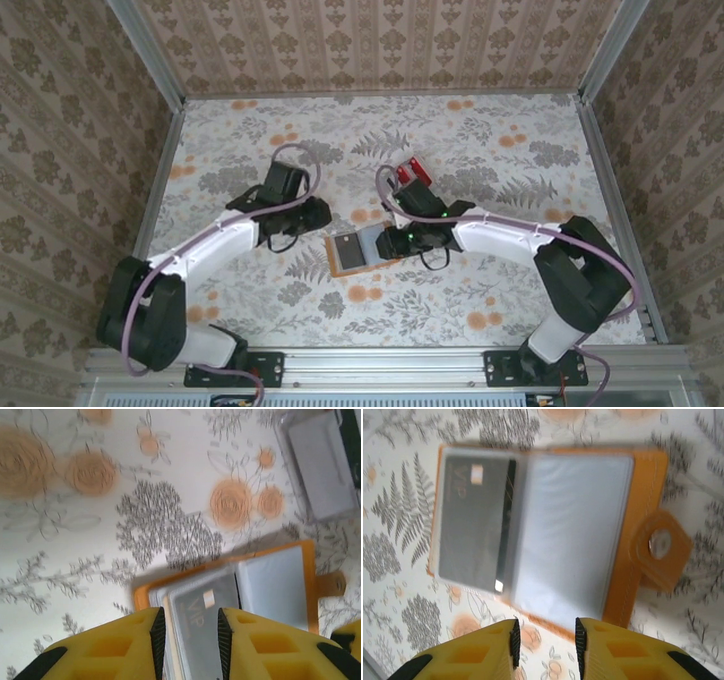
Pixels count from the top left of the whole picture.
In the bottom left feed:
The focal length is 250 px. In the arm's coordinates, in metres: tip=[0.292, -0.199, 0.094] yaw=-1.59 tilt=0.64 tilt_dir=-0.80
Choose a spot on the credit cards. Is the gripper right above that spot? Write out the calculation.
Credit cards: pixel (357, 454)
Where the gripper would land: (135, 579)
Gap right in the picture: about 0.171 m
Gap up in the picture: about 0.090 m
Picture right, in the arm's axes = (cos(yaw), sin(yaw)) = (cos(-1.59), sin(-1.59)) = (-0.019, -1.000)
Picture up, in the arm's axes = (-sin(yaw), cos(yaw)) = (1.000, -0.019)
Move = gap right * picture right + gap up * picture up = 0.171 * (-0.019, -1.000) + 0.090 * (1.000, -0.019) = (0.087, -0.173) m
Target = tip + move = (0.292, -0.199) + (0.087, -0.173) = (0.379, -0.372) m
Distance to move = sqrt(0.087^2 + (-0.173)^2) = 0.194 m
Lined up (within 0.02 m)? 0.194 >= 0.02, so no
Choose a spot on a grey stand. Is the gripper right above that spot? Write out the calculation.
Grey stand: pixel (318, 470)
Where the gripper would land: (135, 579)
Gap right in the picture: about 0.155 m
Gap up in the picture: about 0.081 m
Picture right, in the arm's axes = (cos(yaw), sin(yaw)) = (cos(-1.59), sin(-1.59)) = (-0.019, -1.000)
Picture up, in the arm's axes = (-sin(yaw), cos(yaw)) = (1.000, -0.019)
Move = gap right * picture right + gap up * picture up = 0.155 * (-0.019, -1.000) + 0.081 * (1.000, -0.019) = (0.078, -0.157) m
Target = tip + move = (0.292, -0.199) + (0.078, -0.157) = (0.370, -0.356) m
Distance to move = sqrt(0.078^2 + (-0.157)^2) = 0.175 m
Lined up (within 0.02 m)? 0.175 >= 0.02, so no
